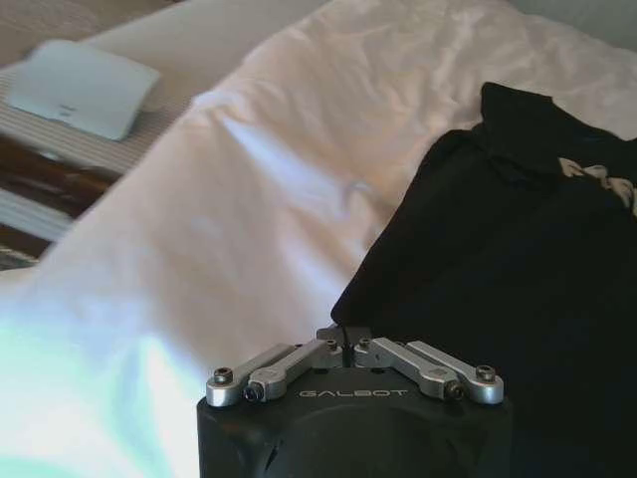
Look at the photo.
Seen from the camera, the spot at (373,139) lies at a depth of 0.48 meters.
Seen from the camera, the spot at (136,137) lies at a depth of 0.64 meters.
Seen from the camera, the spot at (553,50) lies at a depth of 1.03 meters.
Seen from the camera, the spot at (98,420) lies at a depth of 0.21 meters.
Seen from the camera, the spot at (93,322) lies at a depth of 0.22 meters.
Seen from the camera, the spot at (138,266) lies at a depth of 0.25 meters.
